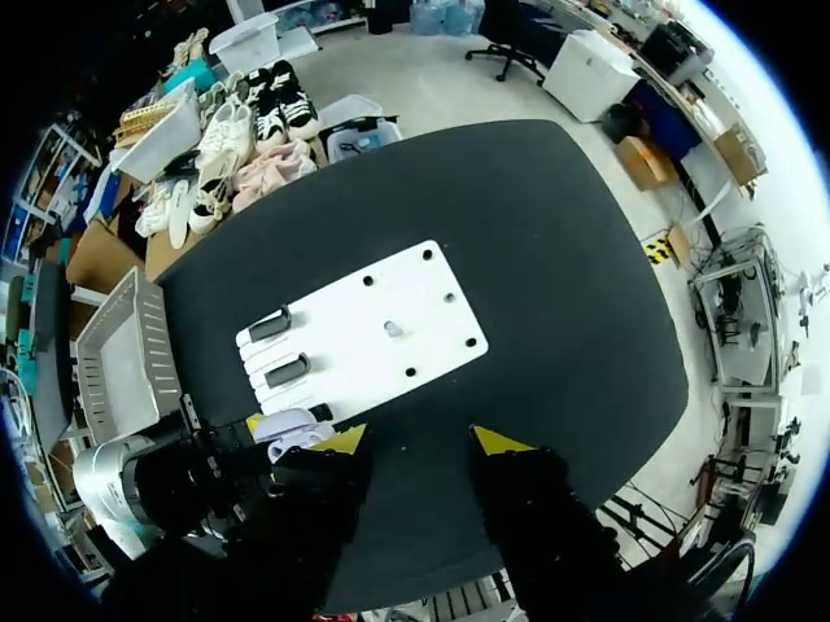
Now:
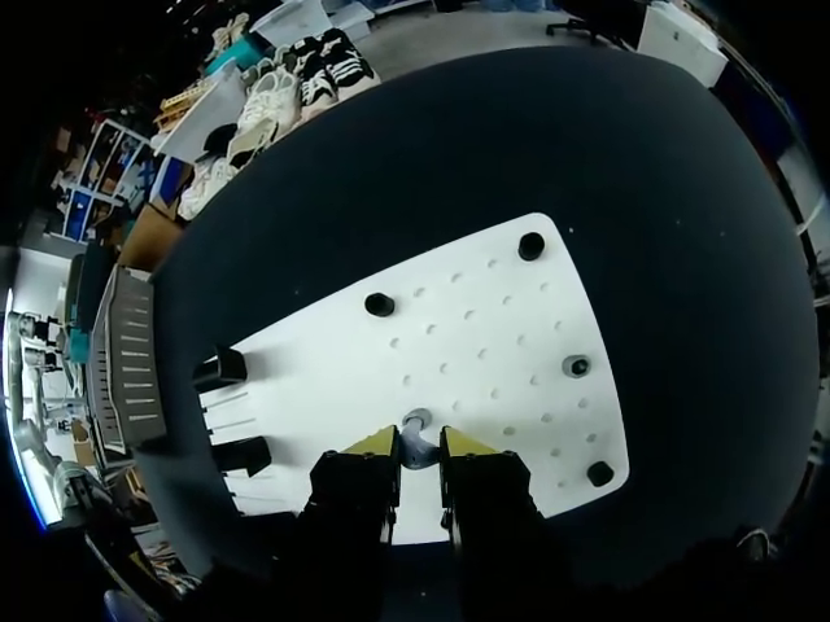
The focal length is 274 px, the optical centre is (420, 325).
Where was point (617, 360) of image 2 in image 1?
[469, 297]
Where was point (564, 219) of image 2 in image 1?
[442, 242]
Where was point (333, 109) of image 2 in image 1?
[321, 173]
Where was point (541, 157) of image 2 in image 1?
[433, 212]
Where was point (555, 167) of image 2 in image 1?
[440, 217]
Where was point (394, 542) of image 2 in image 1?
[384, 400]
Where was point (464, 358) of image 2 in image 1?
[404, 299]
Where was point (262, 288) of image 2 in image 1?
[292, 279]
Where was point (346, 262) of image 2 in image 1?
[345, 264]
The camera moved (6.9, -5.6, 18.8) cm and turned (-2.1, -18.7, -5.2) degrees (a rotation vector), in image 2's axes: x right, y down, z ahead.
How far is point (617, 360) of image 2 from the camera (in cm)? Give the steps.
Match in image 1: (469, 297)
Lens distortion: too large to triangulate
Depth by eye: about 11.6 cm
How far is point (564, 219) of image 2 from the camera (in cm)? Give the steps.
Match in image 1: (442, 242)
Lens distortion: too large to triangulate
Depth by eye: about 13.0 cm
